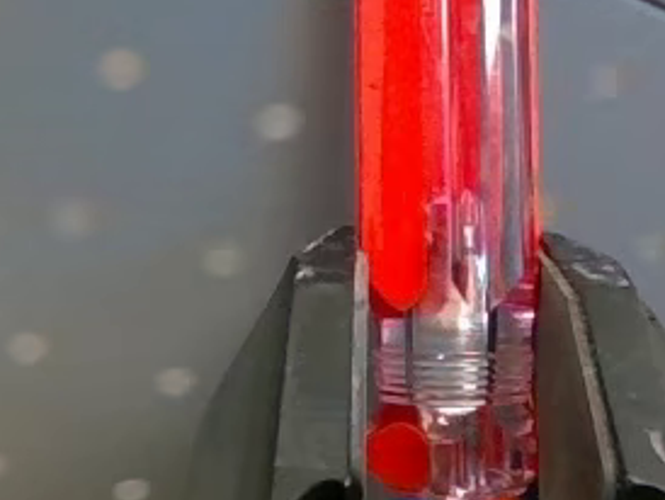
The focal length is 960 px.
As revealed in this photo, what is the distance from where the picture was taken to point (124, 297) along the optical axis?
0.15 m

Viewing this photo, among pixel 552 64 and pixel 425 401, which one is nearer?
pixel 425 401

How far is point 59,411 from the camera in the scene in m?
0.16

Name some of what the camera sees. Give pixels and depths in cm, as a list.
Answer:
- screwdriver [442, 42]: 10.9 cm

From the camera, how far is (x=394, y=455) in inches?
4.44

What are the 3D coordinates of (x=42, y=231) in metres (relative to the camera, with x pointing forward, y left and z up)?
(0.145, 0.044, 0.003)

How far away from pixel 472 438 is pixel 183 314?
61 mm

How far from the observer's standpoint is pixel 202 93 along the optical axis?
0.457 feet

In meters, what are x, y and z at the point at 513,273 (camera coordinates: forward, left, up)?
(0.112, -0.021, -0.003)

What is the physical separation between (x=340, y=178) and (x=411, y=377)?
47mm

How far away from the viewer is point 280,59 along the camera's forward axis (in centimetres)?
13.9

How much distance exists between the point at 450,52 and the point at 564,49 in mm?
46

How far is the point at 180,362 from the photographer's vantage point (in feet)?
0.53

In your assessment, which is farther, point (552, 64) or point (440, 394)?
point (552, 64)

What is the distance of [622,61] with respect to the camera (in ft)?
0.49

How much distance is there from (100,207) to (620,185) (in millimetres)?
86

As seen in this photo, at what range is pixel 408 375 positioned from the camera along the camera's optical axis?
112 mm
